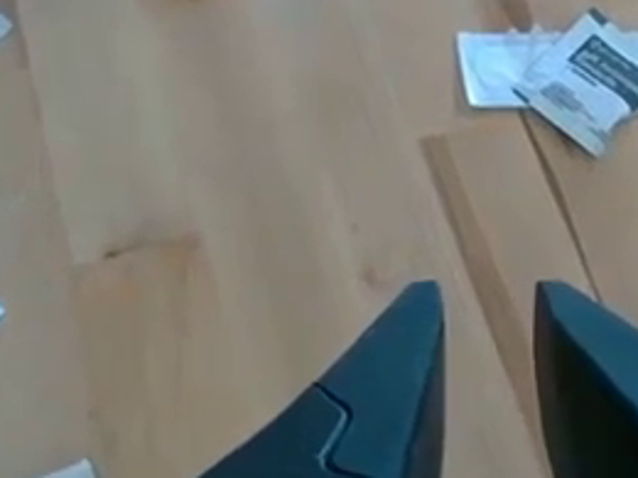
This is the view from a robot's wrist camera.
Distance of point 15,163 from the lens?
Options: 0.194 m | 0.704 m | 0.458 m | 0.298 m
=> 0.298 m
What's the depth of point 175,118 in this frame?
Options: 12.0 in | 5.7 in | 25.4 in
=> 12.0 in
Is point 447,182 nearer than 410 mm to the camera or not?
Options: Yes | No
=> Yes
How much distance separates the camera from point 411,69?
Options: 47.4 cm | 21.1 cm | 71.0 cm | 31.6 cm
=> 31.6 cm
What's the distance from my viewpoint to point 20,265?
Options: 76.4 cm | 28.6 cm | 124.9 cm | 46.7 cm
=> 28.6 cm
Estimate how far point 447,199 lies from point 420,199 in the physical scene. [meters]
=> 0.010 m
